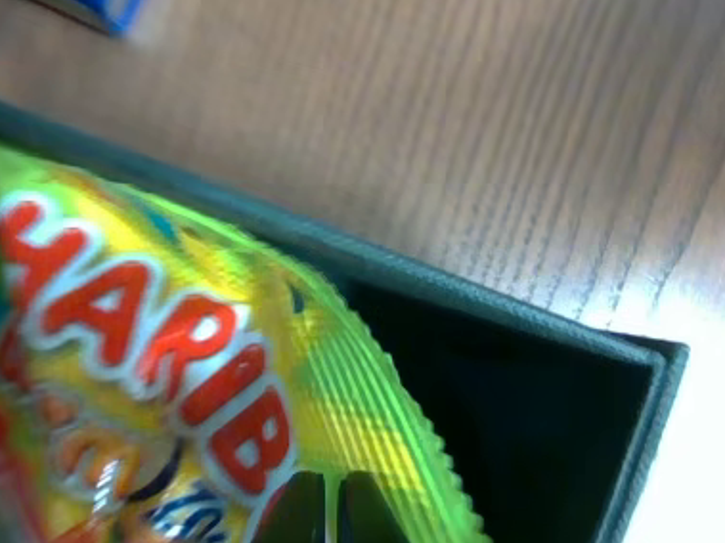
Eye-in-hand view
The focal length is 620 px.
1. Estimate depth: the surface at (618, 239). A rough figure will do. Reply in plain English.
The distance from the camera to the surface at (618, 239) is 17 cm.
2. Camera-to-surface at (234, 406) range? A rough figure will do. Reply in plain English.
The range from the camera to the surface at (234, 406) is 12 cm.
3. distance from camera to the surface at (597, 194)? A rough figure will do. Reply in plain English.
The surface at (597, 194) sits 17 cm from the camera.
4. How far does the camera sit from the surface at (169, 375)? A rough figure will do. Reply in plain English.
The surface at (169, 375) sits 12 cm from the camera.
5. Give the 3D distance separating the surface at (234, 406) and the surface at (597, 194). A rough figure will do. Reply in plain English.
A straight line from the surface at (234, 406) to the surface at (597, 194) would be 11 cm long.
6. Find the distance between the surface at (144, 480) and the camera. A rough figure will do. Reply in plain English.
The z-distance from the camera to the surface at (144, 480) is 12 cm.
